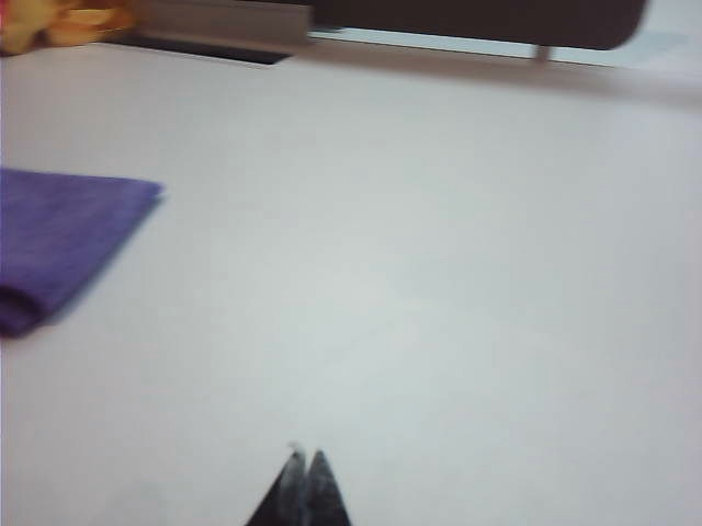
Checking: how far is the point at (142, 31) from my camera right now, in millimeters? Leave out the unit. 849
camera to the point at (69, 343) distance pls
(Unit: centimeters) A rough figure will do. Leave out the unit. 28
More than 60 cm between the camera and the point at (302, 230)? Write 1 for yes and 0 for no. 0
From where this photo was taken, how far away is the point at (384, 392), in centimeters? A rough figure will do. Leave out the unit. 24
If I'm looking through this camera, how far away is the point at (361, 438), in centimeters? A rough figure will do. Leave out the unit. 22
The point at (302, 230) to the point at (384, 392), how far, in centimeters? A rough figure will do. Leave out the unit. 15
